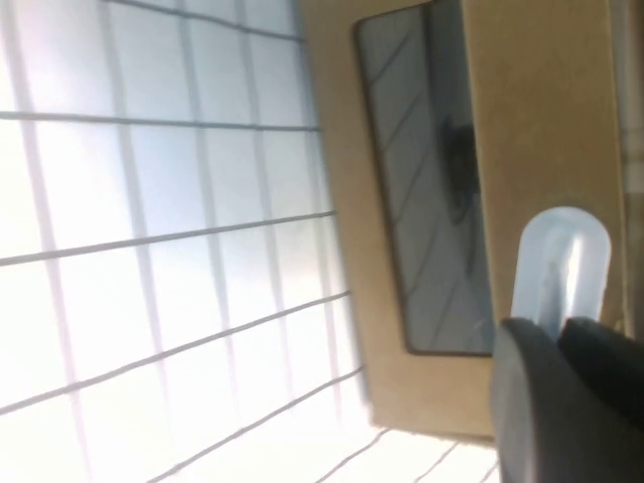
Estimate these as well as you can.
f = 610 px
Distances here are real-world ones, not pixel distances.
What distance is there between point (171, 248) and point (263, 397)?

0.09 m.

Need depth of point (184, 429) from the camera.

0.27 m.

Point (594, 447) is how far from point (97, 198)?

0.20 m.

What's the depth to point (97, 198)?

0.23 m.

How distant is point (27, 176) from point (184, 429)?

0.12 m.

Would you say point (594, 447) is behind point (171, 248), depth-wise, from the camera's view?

Nope.

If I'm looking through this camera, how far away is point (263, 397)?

0.31 m.

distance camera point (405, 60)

0.31 m.

